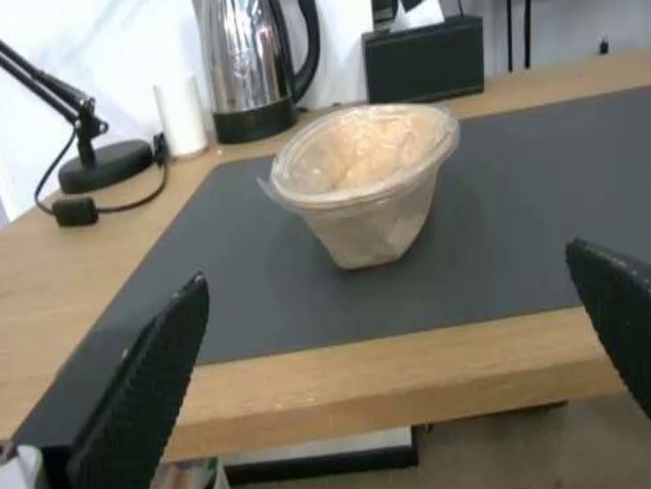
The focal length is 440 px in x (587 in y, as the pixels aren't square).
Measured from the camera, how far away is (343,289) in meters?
0.335

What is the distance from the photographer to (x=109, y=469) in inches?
3.17

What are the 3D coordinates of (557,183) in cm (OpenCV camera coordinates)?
(22.2, -4.3, 39.7)

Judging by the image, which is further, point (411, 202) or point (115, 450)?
point (411, 202)

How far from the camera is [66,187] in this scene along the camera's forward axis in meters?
0.716

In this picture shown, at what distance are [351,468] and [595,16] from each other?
9.007 feet

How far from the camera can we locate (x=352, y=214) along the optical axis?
0.285 metres

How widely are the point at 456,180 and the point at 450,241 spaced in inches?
4.47

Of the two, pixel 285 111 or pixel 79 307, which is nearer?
pixel 79 307

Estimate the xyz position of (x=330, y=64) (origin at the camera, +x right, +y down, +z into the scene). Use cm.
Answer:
(1.2, -26.5, 83.9)

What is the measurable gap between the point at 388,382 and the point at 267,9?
0.600 m

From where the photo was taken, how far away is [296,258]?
39.0 cm

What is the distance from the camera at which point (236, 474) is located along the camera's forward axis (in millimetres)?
1287

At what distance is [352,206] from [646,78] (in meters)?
0.591

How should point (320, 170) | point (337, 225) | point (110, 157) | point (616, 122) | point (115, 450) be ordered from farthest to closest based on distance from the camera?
point (110, 157) > point (616, 122) > point (320, 170) > point (337, 225) > point (115, 450)

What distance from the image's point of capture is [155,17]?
32.97 inches

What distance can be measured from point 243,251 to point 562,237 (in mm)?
284

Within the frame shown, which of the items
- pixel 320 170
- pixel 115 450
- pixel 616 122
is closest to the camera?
pixel 115 450

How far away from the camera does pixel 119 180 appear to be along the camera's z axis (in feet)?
2.349

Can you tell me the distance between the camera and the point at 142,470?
91mm

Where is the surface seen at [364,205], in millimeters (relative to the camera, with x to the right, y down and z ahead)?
(26, -19, 279)

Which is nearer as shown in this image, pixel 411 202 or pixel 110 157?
pixel 411 202

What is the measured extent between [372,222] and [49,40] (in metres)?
0.864
